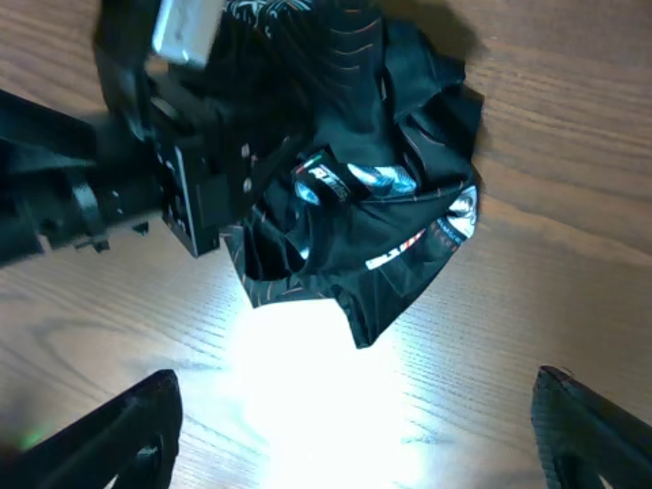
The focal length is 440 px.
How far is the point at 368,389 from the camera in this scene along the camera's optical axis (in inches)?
14.73

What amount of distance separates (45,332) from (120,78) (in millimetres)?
348

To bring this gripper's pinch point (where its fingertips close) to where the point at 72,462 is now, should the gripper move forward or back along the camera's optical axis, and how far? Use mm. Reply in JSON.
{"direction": "back", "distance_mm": 31}

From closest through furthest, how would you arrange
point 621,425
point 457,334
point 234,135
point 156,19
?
point 621,425
point 156,19
point 234,135
point 457,334

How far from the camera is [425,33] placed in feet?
0.998

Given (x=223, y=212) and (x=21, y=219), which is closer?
(x=21, y=219)

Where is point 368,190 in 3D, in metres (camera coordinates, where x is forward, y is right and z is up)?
(0.292, 0.029, 0.036)

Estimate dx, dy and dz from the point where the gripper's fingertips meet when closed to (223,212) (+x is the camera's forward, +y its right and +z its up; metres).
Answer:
(0.126, -0.056, 0.050)

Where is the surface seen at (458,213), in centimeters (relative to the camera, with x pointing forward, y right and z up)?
(30.4, 9.3, 2.1)

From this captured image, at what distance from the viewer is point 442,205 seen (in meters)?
0.286

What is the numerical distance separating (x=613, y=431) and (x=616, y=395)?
32.7 cm

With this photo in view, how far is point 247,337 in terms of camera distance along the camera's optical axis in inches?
15.43

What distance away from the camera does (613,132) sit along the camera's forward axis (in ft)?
0.944

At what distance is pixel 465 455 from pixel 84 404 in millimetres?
369

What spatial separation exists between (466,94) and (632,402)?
0.872 ft

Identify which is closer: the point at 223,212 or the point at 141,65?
the point at 141,65

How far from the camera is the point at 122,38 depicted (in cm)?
18.3

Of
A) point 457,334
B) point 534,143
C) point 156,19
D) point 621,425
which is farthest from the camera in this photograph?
point 457,334

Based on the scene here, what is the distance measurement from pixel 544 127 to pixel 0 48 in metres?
0.446

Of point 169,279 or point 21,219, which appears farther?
point 169,279

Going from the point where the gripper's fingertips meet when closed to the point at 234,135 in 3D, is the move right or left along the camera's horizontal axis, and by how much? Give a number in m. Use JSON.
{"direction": "left", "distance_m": 0.049}

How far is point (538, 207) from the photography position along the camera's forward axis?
1.017 feet

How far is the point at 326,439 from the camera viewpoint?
39.5cm

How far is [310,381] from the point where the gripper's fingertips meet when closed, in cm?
30.4

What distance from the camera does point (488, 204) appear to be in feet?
1.045

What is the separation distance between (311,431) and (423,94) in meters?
0.299

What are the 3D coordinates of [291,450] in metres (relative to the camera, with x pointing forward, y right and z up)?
(0.406, -0.031, -0.189)
